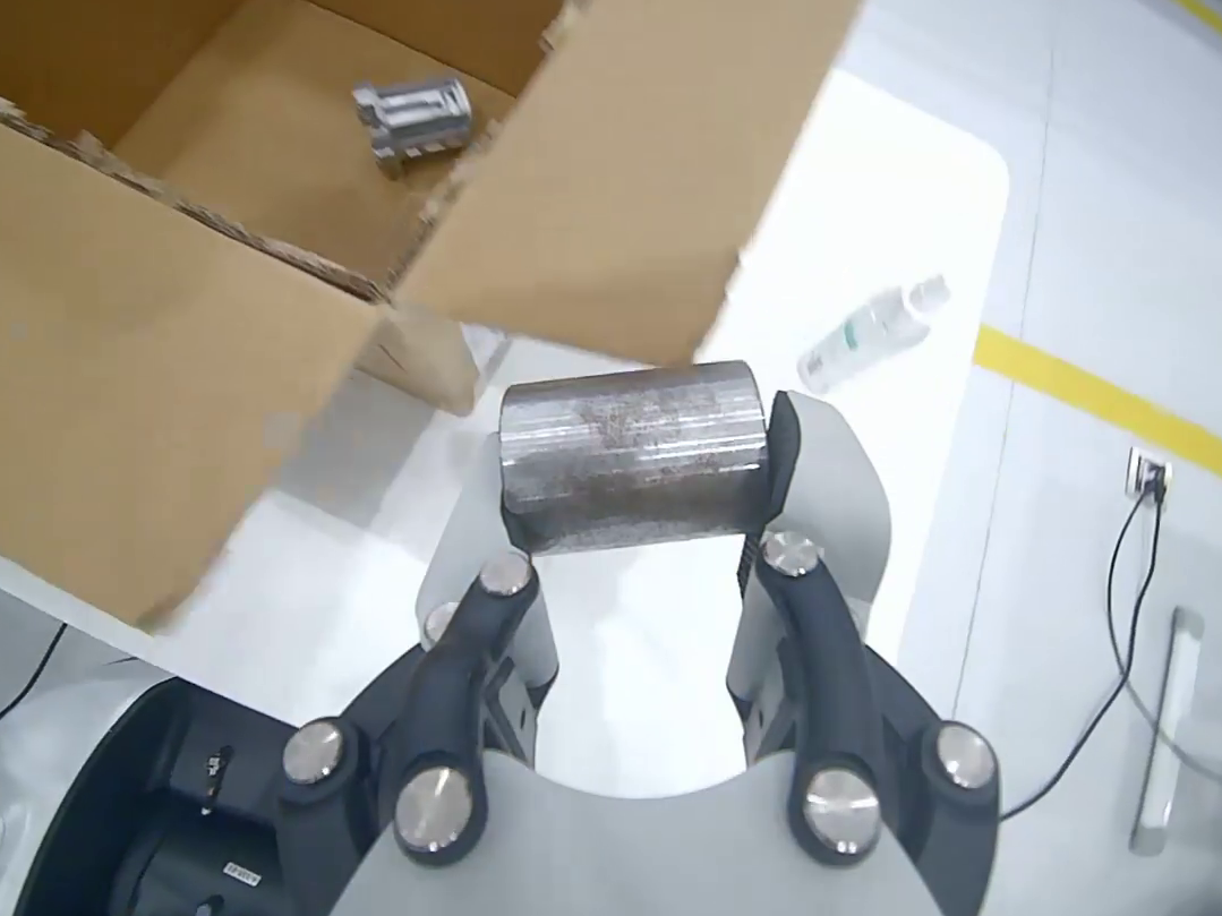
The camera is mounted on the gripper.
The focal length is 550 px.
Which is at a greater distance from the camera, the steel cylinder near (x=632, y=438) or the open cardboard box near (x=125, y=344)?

open cardboard box

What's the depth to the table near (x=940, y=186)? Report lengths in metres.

0.450

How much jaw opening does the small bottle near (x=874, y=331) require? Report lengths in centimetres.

3.3

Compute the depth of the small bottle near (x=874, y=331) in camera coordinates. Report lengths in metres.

0.307

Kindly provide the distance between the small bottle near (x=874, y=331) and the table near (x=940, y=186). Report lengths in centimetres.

23.7

